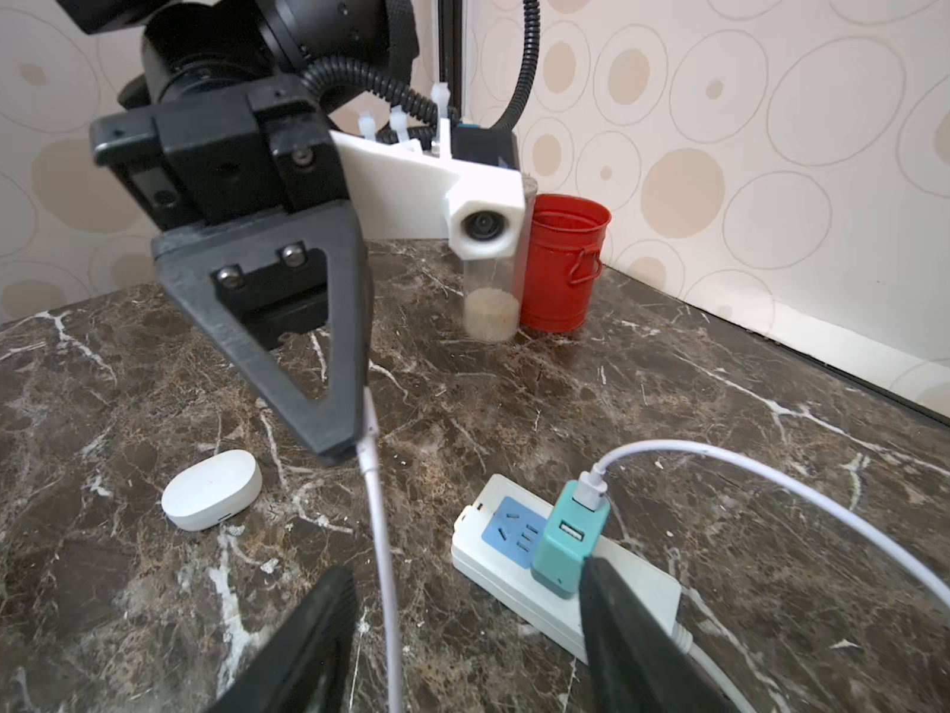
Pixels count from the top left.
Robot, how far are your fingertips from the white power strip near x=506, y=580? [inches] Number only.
6.1
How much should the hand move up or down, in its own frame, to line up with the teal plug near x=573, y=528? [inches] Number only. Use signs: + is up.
-3.1
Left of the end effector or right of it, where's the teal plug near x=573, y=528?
right
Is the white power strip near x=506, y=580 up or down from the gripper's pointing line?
down
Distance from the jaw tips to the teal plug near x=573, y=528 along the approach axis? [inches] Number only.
3.3
